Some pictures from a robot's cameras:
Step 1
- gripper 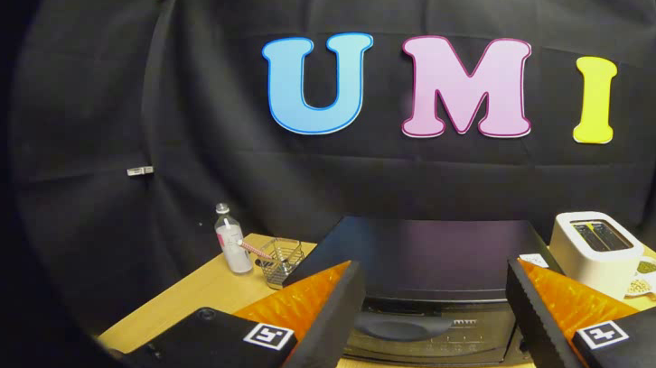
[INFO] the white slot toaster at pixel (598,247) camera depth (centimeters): 30.4
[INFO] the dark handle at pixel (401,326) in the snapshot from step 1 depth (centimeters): 24.8
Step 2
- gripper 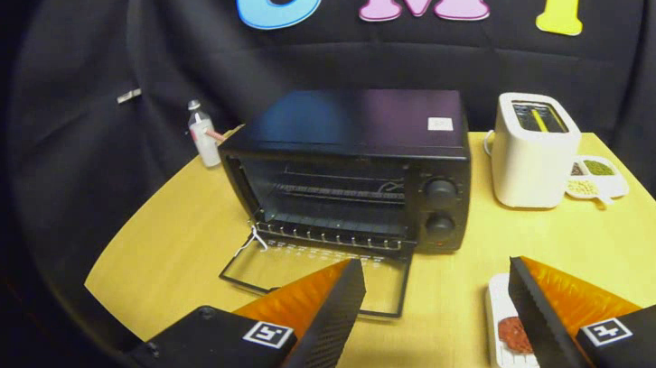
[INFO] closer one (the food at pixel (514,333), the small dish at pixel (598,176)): food
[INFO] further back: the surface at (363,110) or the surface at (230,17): surface at (230,17)
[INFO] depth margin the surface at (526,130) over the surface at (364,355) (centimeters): 6.0
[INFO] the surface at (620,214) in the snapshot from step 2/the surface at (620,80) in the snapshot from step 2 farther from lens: surface at (620,80) in the snapshot from step 2
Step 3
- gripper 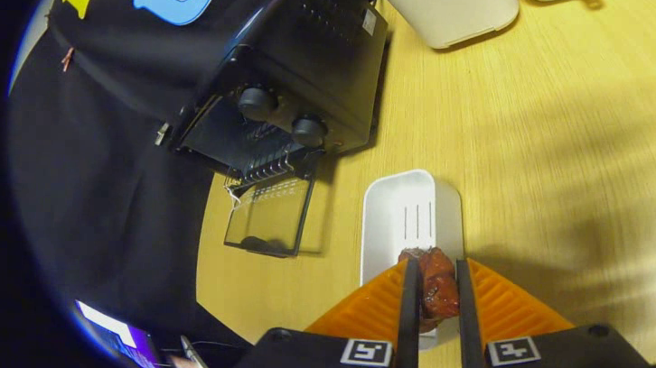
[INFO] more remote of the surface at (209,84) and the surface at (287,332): surface at (209,84)
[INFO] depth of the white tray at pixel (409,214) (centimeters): 24.1
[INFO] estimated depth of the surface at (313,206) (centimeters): 38.6
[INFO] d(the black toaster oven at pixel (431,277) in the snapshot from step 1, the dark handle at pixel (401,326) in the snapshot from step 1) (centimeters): 7.9
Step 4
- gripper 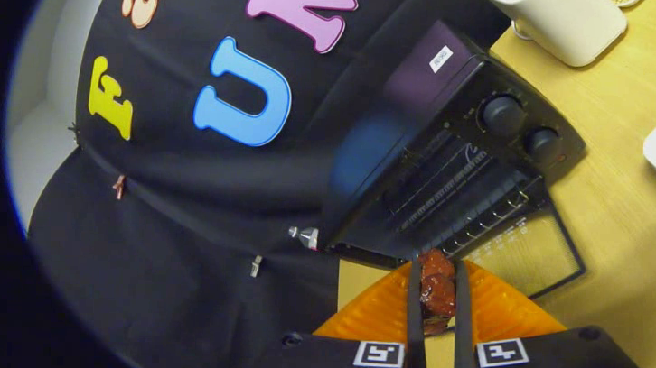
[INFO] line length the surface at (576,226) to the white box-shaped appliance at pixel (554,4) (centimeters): 28.9
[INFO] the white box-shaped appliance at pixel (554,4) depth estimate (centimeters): 19.1
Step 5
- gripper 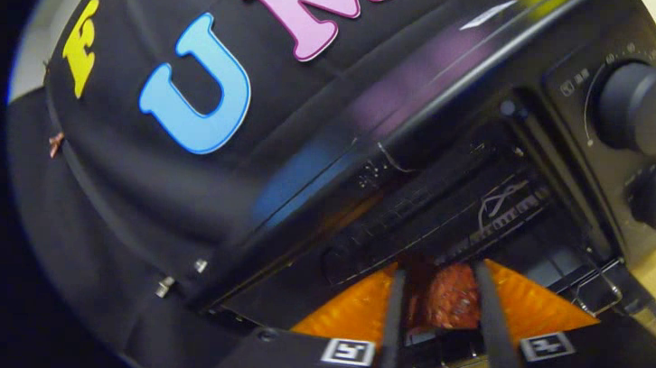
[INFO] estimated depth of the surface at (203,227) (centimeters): 77.8
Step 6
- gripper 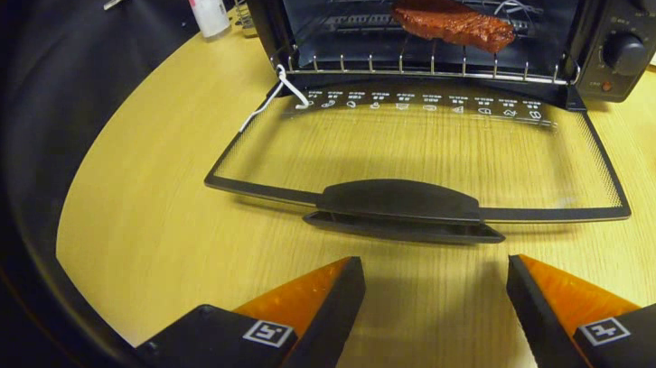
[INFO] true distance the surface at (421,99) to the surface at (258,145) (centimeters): 14.4
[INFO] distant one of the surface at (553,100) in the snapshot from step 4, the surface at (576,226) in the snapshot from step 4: surface at (553,100) in the snapshot from step 4
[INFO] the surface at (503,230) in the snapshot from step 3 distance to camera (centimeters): 18.9
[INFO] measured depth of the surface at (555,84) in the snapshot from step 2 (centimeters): 62.7
